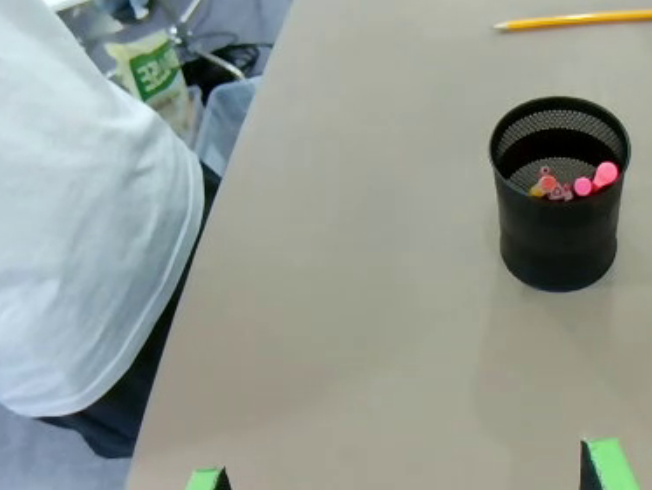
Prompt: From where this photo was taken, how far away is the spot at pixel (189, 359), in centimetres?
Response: Its depth is about 46.1 cm.

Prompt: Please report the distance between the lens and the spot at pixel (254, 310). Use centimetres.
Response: Its depth is about 46.7 cm.

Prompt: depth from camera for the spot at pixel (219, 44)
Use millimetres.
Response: Looks like 2393 mm.

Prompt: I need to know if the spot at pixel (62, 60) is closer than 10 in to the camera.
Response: no

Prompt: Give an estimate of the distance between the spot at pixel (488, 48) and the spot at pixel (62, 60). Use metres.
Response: roughly 0.389 m

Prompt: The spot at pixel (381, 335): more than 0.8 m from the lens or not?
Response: no

